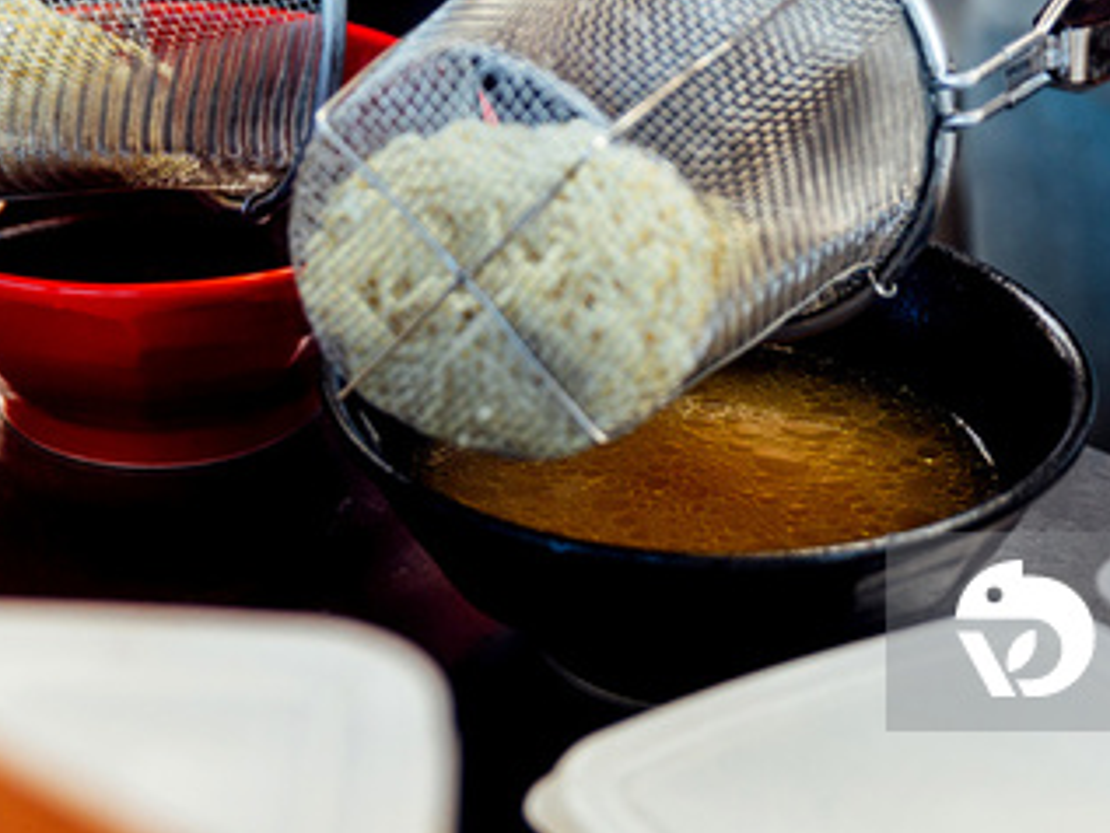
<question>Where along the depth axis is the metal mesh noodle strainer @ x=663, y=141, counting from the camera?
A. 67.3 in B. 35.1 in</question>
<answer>B</answer>
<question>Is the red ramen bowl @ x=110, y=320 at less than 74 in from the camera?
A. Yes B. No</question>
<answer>A</answer>
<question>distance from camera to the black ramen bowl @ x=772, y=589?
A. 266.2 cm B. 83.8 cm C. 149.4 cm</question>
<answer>B</answer>
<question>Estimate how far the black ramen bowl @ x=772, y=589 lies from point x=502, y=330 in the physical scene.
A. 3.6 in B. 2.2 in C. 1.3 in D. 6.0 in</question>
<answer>A</answer>
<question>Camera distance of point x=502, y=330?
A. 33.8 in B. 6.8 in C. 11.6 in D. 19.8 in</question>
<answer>A</answer>
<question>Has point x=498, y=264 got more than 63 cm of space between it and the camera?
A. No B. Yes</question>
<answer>B</answer>
